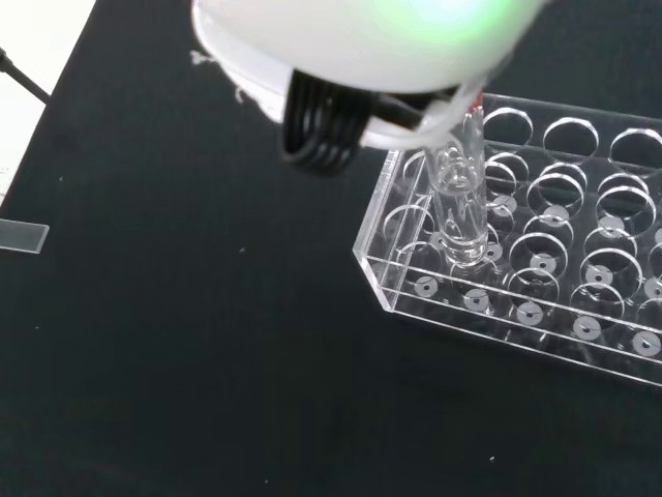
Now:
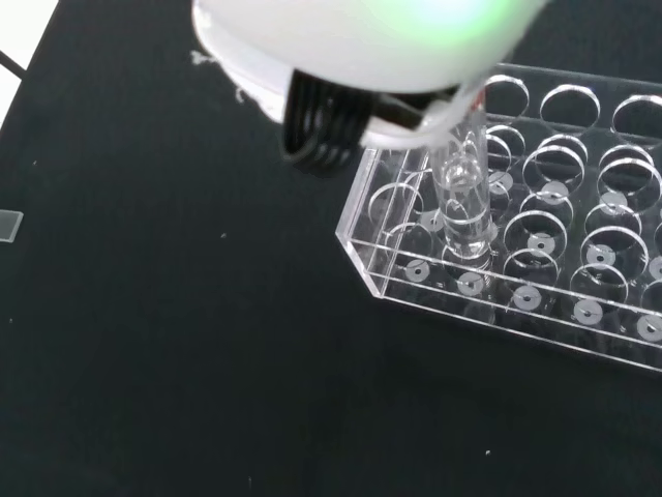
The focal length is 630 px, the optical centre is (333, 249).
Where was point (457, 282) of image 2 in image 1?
[464, 297]
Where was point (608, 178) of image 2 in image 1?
[606, 204]
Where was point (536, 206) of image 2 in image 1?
[539, 228]
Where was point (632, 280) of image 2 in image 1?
[628, 298]
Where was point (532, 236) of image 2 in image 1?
[534, 256]
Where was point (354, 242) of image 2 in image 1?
[368, 259]
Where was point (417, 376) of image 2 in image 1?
[425, 386]
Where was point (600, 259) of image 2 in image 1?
[598, 278]
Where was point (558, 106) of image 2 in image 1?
[559, 137]
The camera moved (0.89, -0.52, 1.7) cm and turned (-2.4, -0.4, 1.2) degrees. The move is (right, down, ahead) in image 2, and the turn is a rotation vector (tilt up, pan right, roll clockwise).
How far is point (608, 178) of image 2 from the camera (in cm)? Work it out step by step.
Match in image 1: (606, 204)
Lens distortion: small
Without the rotation = (606, 204) rotated by (2.4, 0.4, -1.2) degrees = (611, 171)
Shift in y = 171 - 178 = -7 px, too small to triangulate
Depth by eye ~ 27.7 cm
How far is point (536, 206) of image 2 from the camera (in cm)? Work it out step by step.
Match in image 1: (539, 228)
Lens distortion: small
Without the rotation = (539, 228) rotated by (2.4, 0.4, -1.2) degrees = (544, 197)
Shift in y = 197 - 206 = -9 px, too small to triangulate
Depth by eye ~ 28.0 cm
